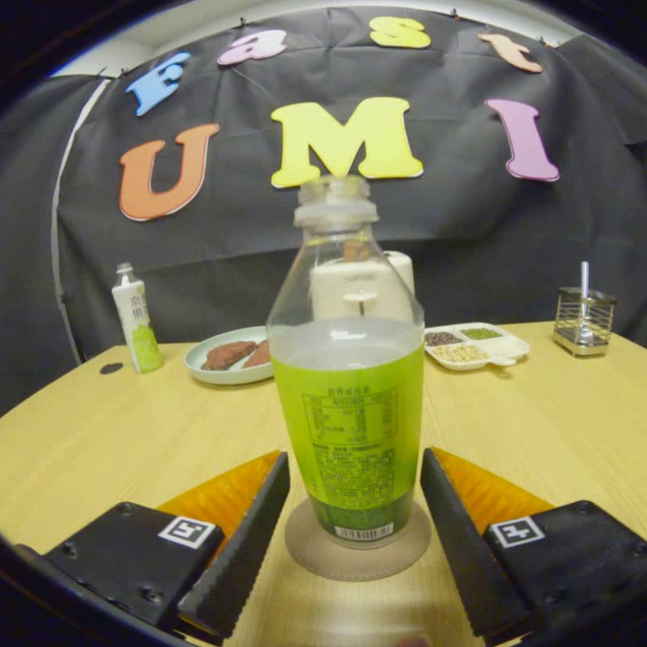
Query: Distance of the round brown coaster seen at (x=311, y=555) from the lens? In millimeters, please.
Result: 121 mm
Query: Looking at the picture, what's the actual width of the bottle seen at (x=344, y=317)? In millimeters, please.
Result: 53 mm
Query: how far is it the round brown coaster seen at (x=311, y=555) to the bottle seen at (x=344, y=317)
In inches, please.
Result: 5.9 in
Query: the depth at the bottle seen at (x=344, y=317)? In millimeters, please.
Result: 97 mm
